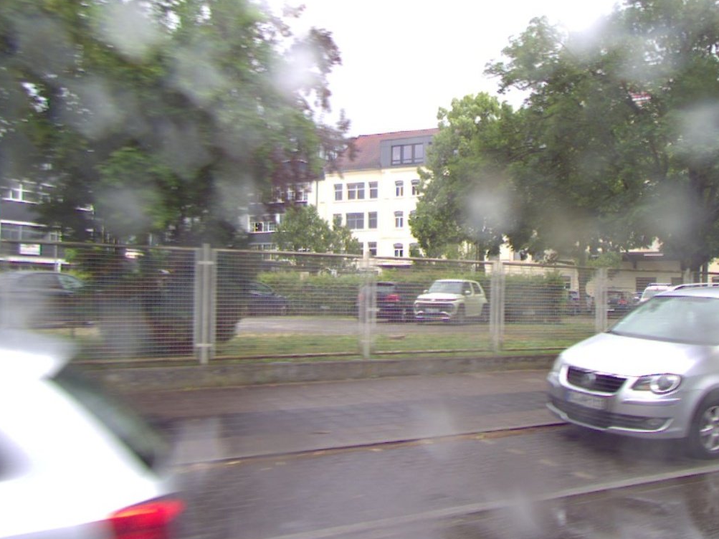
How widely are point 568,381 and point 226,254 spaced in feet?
22.6

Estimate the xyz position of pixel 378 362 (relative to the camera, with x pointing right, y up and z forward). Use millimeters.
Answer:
(288, -1388, 10945)

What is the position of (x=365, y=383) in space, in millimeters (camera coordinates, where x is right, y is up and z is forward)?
(100, -1600, 10220)

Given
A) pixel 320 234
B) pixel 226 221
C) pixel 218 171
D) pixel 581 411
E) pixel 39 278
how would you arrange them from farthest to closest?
pixel 320 234, pixel 226 221, pixel 218 171, pixel 39 278, pixel 581 411

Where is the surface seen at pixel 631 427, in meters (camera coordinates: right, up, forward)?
(2.58, -1.44, 6.54)

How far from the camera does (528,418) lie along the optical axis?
760 cm

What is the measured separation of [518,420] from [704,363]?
6.42 feet

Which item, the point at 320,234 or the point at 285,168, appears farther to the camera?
the point at 320,234

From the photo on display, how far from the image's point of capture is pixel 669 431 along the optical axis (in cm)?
657

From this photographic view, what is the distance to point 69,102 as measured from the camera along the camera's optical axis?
12035 mm

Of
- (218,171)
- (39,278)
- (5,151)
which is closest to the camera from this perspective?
(39,278)

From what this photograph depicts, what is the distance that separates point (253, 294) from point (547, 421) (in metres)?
4.76

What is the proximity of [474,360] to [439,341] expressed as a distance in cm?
153

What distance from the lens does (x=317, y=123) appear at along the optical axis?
12.3m

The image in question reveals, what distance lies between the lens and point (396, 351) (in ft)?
36.7

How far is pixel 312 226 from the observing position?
6829cm

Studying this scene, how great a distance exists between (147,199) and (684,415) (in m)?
6.64

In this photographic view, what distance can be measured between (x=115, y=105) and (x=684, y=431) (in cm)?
793

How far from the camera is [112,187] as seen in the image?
916 centimetres

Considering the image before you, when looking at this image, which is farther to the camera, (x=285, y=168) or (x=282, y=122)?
(x=285, y=168)

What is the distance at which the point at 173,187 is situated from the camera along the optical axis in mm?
9576

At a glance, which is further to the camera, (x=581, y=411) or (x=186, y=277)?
(x=186, y=277)

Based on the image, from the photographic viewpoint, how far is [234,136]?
31.6 feet
